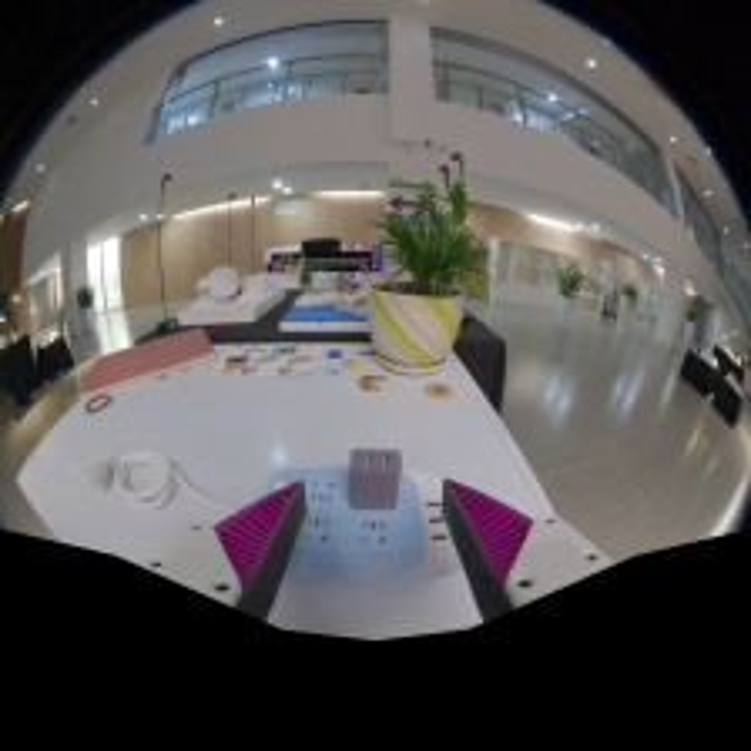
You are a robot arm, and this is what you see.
(1) which one closer to camera, the small white-grey charger cube or the yellowish pot?
Solution: the small white-grey charger cube
(2) Grasp planning: width of the yellowish pot? Report lengths in inches.
Solution: 6.0 inches
(3) From the camera's point of view, which is nearer: the white power strip or the white table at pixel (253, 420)?
Solution: the white power strip
